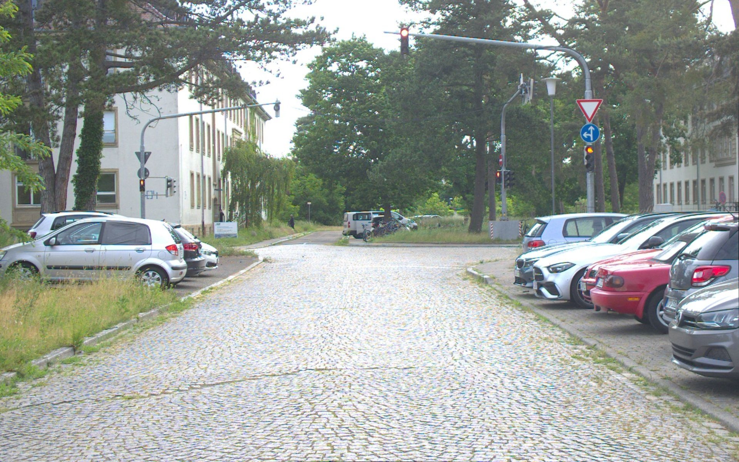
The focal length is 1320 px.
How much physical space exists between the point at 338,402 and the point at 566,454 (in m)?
2.57

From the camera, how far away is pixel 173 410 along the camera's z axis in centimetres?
1043

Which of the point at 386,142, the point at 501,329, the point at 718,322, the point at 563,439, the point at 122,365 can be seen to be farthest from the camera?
the point at 386,142

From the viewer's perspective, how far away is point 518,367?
519 inches

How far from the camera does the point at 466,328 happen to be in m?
17.6

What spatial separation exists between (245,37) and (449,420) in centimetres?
3352

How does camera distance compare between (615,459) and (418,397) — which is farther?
(418,397)

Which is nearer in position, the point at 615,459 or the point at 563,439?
the point at 615,459

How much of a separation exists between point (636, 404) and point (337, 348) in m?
4.75

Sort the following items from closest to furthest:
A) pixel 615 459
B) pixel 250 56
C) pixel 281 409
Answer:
pixel 615 459, pixel 281 409, pixel 250 56

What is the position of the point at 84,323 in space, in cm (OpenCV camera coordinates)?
(-374, 127, 1745)

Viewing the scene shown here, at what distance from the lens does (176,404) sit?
10.8 m

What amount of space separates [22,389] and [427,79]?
56.2 meters

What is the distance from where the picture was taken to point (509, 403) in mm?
10570

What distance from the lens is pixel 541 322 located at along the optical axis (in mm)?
19340

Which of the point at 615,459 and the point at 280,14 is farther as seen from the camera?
the point at 280,14

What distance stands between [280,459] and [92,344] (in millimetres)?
7666

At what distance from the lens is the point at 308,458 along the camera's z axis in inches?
322

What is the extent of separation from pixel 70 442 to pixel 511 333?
8.65 m

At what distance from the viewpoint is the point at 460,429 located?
9.19 meters

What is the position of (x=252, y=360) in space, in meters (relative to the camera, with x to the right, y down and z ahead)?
(-1.21, 1.40, 13.93)

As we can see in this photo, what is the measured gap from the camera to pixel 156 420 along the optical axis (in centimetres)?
996

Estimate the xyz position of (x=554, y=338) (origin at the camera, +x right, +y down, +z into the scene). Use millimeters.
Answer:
(2352, 1395, 16512)
